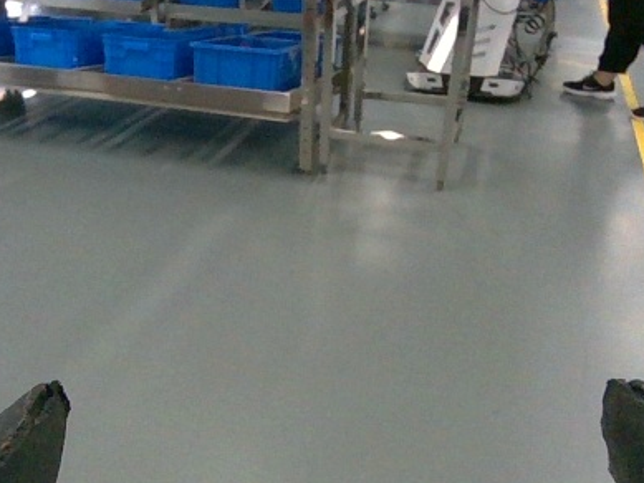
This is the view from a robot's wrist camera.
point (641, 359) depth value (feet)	5.6
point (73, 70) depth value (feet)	8.5
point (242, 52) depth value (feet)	7.8
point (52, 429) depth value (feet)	0.3
